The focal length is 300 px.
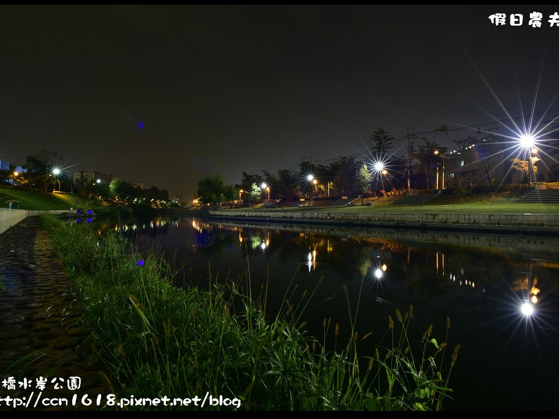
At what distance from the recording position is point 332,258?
14591mm

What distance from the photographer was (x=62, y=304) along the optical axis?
4.62 meters

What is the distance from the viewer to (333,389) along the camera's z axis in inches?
111

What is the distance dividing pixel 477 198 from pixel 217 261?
4287 cm

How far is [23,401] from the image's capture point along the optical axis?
96.2 inches

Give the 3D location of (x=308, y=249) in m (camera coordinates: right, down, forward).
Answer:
(1.68, 2.38, 17.45)

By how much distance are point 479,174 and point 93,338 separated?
72.2 metres

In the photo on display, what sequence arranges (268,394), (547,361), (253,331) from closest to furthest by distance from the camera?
(268,394), (253,331), (547,361)

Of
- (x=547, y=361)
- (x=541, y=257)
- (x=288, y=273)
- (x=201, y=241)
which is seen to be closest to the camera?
(x=547, y=361)

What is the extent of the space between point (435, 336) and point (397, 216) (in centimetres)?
2630

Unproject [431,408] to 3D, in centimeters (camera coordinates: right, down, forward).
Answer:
(168, 221, 332)

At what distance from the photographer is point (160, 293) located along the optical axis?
214 inches

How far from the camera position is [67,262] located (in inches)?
312

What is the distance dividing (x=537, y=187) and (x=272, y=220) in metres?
35.4

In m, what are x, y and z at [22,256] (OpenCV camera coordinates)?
(-7.60, 1.41, 8.69)

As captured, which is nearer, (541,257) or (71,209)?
(541,257)

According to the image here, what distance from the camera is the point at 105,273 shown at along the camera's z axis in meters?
6.53

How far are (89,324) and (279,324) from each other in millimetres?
3215

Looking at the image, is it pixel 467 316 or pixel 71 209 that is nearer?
pixel 467 316

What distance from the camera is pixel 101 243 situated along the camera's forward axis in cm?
1237

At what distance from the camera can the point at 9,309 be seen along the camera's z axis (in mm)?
4377

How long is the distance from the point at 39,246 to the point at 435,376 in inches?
517

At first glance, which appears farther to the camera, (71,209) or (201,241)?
(71,209)
